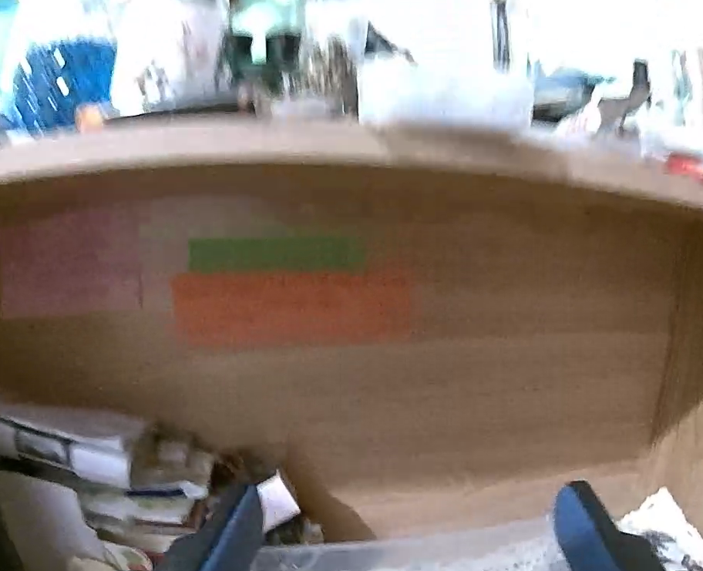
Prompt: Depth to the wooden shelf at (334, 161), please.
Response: Estimated at 18 centimetres.

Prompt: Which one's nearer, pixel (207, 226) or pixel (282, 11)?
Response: Pixel (282, 11), by the look of it.

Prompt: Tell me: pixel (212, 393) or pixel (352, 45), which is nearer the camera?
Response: Pixel (352, 45) is closer to the camera.

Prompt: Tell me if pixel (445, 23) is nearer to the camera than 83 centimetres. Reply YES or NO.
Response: YES.

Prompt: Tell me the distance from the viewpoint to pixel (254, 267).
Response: Approximately 39 centimetres.

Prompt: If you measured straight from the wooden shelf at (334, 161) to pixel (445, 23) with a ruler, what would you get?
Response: About 26 centimetres apart.

